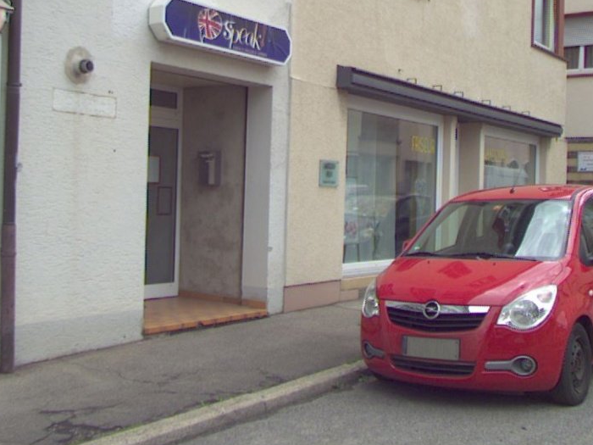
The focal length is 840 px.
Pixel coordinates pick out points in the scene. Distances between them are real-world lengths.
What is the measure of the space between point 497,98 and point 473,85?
3.38 feet

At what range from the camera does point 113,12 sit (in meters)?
7.15

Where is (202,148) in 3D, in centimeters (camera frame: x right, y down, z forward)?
(-113, -84, 992)

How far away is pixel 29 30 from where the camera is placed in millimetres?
6420

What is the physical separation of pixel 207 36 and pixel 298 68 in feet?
6.08

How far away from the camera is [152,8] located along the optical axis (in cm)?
747

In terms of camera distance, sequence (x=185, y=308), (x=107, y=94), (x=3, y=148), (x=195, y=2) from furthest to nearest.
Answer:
(x=185, y=308) → (x=195, y=2) → (x=107, y=94) → (x=3, y=148)

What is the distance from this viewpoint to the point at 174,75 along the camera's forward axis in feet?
31.5

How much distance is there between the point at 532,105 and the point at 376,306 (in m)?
10.1

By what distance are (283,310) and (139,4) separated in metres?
3.69

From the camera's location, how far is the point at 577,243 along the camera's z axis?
21.5 feet

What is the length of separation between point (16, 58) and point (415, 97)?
6.54 meters

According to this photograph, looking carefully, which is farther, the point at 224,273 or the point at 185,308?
the point at 224,273

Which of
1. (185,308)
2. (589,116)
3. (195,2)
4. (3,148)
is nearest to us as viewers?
(3,148)

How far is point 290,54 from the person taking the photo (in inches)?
355

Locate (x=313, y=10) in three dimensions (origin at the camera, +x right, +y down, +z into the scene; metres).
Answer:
(0.19, -2.37, 9.70)

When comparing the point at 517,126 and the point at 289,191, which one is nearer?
the point at 289,191

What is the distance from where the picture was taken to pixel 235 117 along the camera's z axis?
374 inches

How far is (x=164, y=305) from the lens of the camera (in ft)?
29.5

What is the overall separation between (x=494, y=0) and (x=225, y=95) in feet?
21.4

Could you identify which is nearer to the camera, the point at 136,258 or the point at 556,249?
the point at 556,249

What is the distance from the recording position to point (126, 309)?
7460 millimetres

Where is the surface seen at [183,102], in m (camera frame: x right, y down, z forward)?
(-1.36, -1.38, 9.90)
